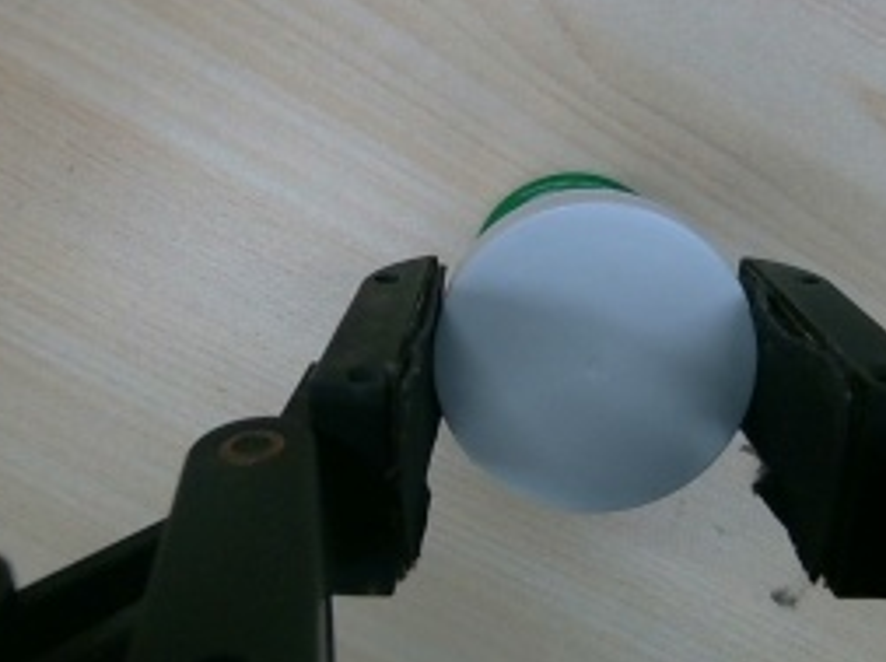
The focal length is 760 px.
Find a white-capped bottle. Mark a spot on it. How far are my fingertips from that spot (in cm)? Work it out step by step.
Where the fingertips would meet: pixel (580, 313), depth ≈ 11.2 cm
White-capped bottle: pixel (593, 352), depth ≈ 8.9 cm
Ahead = object depth - fingertip depth = 8.9 - 11.2 = -2.3 cm
Right of the fingertips ≈ 0.0 cm
Down from the fingertips ≈ 0.3 cm
Straight-line distance = √(ahead² + right² + down²) = √((-2.3)² + 0.0² + 0.3²) = 2.3 cm
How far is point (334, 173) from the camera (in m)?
0.145
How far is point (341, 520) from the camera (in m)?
0.073
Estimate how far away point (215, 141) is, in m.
0.144
